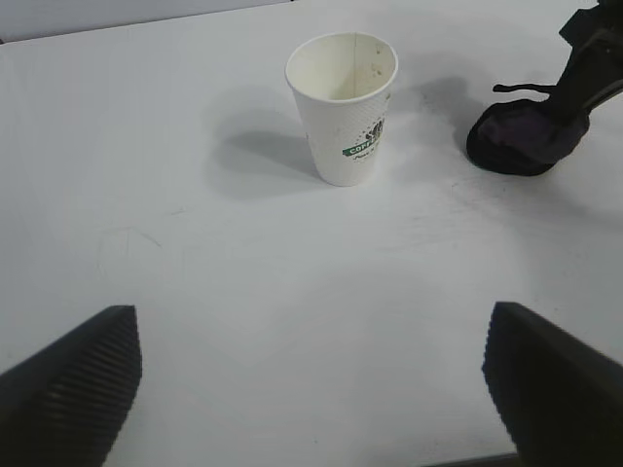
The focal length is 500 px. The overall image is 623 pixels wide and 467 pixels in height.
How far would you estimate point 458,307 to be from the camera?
0.396 m

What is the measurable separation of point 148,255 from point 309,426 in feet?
0.683

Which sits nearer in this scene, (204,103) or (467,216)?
(467,216)

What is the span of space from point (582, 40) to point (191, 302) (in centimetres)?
38.2

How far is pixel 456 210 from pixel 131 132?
0.355 meters

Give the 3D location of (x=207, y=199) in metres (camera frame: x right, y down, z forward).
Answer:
(-0.106, -0.020, 0.485)

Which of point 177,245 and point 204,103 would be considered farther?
point 204,103

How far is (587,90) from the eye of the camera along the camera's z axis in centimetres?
42.6

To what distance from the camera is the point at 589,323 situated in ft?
1.251

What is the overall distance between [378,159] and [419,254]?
11.8cm

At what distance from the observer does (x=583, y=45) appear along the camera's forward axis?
40.5 centimetres

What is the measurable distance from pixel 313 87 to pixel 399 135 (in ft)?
0.355

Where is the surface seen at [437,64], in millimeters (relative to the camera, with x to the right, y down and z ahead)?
(138, -180, 582)

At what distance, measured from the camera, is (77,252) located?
1.505ft

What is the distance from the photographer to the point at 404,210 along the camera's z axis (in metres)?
0.456

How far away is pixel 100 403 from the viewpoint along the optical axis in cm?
10.3

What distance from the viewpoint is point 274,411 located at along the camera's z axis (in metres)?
0.360

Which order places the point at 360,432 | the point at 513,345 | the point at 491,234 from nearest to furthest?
the point at 513,345, the point at 360,432, the point at 491,234

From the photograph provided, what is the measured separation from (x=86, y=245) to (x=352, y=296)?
0.819 feet

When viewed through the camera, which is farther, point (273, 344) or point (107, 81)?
point (107, 81)

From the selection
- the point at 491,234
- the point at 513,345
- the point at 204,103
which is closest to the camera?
the point at 513,345

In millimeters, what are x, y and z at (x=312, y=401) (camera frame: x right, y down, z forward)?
(-4, 130, 362)

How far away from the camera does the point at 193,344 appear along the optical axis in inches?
15.55
